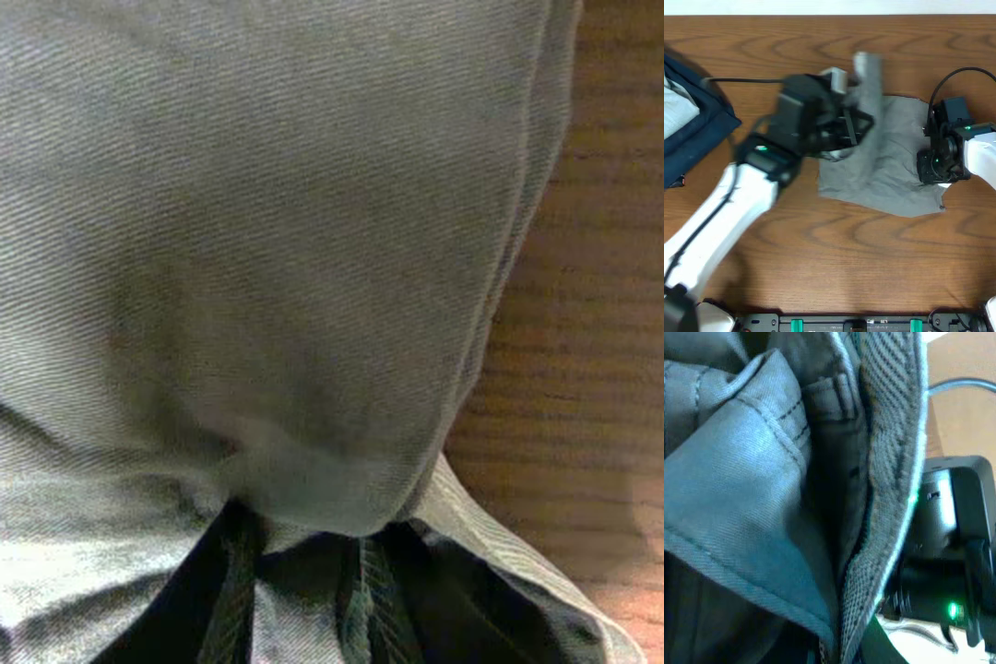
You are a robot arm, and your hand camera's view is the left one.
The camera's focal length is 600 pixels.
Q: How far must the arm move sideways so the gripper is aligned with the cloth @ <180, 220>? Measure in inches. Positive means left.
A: 0.6
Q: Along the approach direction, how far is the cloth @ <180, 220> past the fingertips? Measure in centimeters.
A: 0.6
